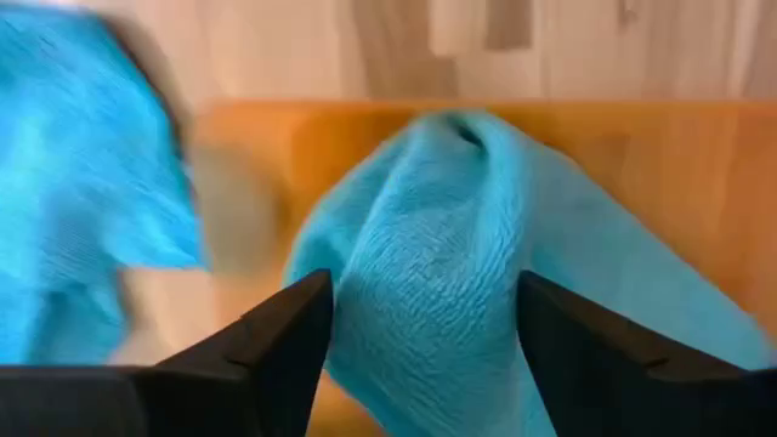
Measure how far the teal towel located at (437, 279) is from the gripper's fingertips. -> approximately 6 millimetres
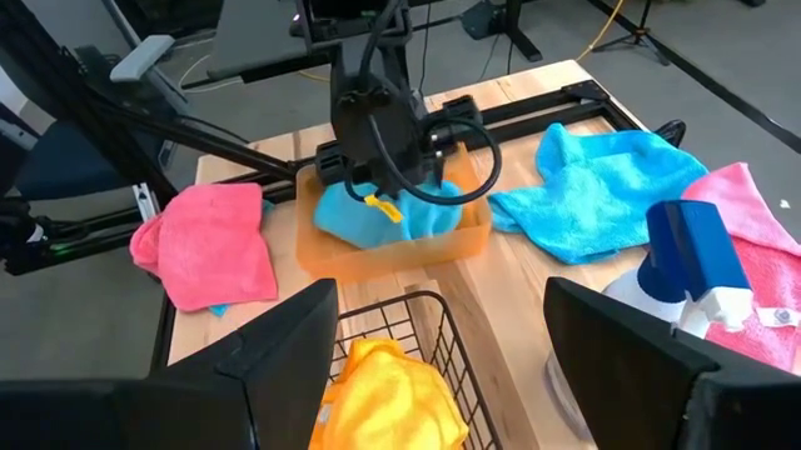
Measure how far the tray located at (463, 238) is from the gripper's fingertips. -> approximately 407 millimetres
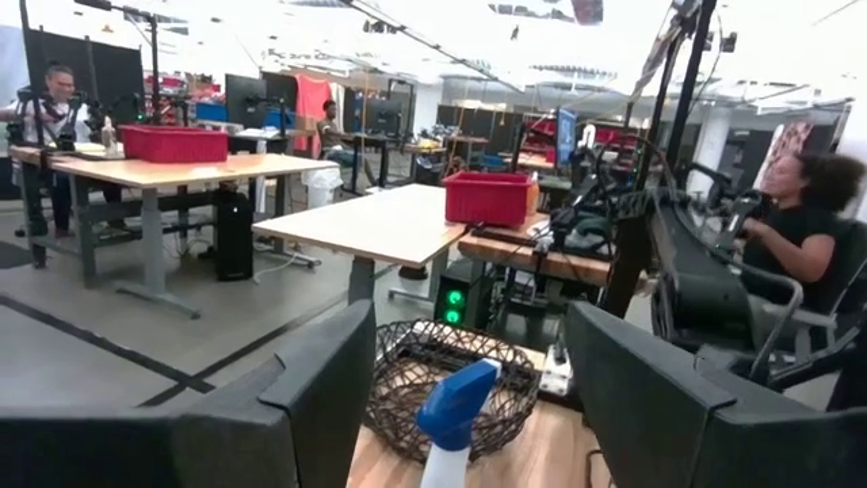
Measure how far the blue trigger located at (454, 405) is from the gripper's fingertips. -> approximately 271 millimetres
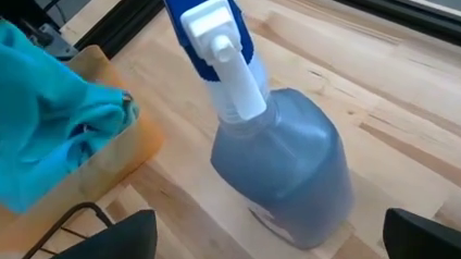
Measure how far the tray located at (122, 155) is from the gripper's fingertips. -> approximately 361 millimetres
